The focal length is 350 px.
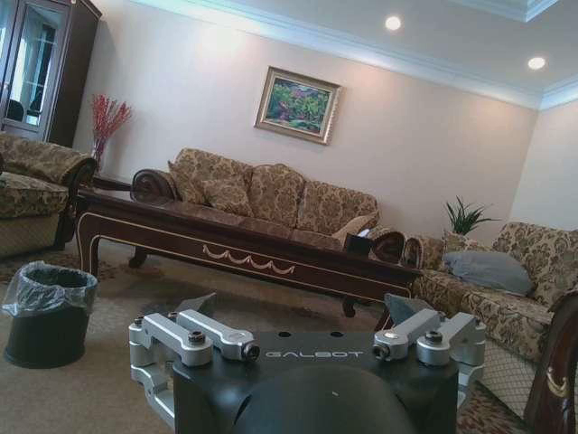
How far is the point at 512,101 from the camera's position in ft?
12.863

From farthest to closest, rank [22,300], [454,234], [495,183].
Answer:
[495,183]
[454,234]
[22,300]

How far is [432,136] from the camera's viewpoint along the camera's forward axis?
153.50 inches

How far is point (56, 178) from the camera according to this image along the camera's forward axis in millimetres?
2185

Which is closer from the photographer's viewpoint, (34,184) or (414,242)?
(34,184)

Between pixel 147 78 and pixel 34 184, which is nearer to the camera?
pixel 34 184

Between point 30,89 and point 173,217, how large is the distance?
275.6 centimetres

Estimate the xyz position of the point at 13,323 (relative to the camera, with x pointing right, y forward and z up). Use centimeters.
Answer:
(-85.3, 110.4, -32.6)

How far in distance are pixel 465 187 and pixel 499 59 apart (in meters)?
1.325

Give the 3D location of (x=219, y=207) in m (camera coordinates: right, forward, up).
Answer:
(-0.582, 3.131, 0.109)

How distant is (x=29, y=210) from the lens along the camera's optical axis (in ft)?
6.154

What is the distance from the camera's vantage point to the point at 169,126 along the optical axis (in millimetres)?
3760

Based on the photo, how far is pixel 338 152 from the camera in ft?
12.674

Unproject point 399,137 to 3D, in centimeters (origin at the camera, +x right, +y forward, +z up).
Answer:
(126.2, 388.3, 90.2)

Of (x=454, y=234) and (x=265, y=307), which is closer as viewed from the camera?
(x=265, y=307)

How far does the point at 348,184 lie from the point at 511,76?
2.081 meters

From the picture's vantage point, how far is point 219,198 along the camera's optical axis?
322.4 centimetres

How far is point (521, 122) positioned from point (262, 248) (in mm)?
3741

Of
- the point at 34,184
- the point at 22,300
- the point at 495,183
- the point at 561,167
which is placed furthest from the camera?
the point at 495,183

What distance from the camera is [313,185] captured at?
3.589 meters

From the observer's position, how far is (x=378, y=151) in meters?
3.882

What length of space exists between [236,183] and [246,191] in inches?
5.14

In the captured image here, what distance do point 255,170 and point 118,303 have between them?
6.953ft
